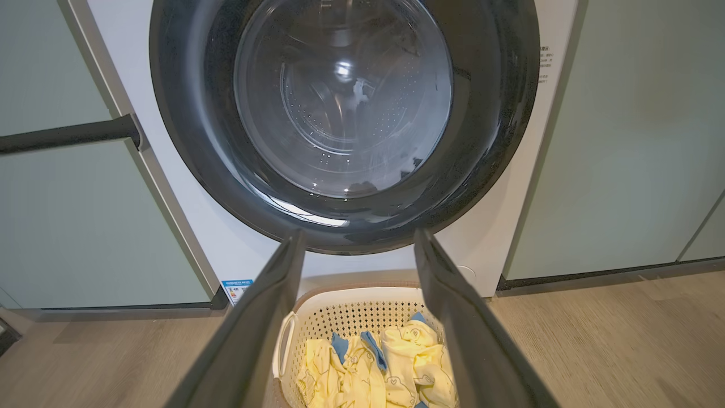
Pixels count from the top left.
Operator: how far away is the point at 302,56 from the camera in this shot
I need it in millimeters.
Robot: The estimated depth of the point at 302,56 from the camera is 367 millimetres.
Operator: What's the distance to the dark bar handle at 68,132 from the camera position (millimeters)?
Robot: The dark bar handle at 68,132 appears at a camera distance of 401 millimetres.
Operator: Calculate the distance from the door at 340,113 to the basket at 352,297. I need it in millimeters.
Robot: Between the door at 340,113 and the basket at 352,297, the distance is 355 millimetres.
